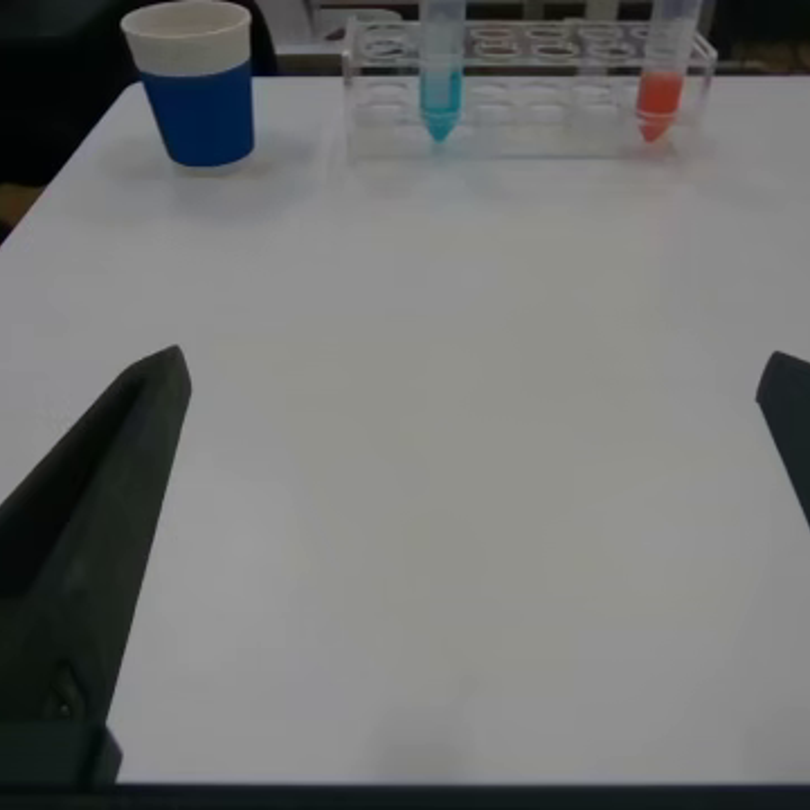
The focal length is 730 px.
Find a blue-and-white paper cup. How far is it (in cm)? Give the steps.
Pixel: (201, 133)
Opposite edges: (144, 85), (249, 83)
Apparent size = sqrt((249 - 144)^2 + (85 - 83)^2) = 105 px
True size: about 6.4 cm
Distance = focal length * true size / apparent size = 730 * 6.4 / 105 = 44.5 cm
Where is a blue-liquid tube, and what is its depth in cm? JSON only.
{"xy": [442, 79], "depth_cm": 46.5}
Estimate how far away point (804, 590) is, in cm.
25.6
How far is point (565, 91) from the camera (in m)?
0.583
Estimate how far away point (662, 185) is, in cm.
47.5
